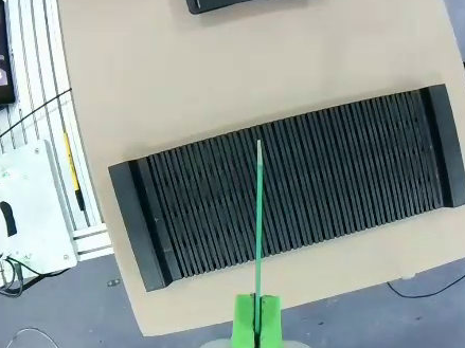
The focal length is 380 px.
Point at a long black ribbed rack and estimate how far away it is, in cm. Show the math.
Location: (361, 165)
Edge pixels: (275, 122), (309, 243)
Size in pixels = √((309 − 275)² + (243 − 122)²) = 126 px
Real size ≈ 17.4 cm
Depth = focal length × real size ÷ size in pixels = 380 × 17.4 ÷ 126 = 52.5 cm
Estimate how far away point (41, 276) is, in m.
0.673
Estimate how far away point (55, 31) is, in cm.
60.4
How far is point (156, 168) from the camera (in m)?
0.501
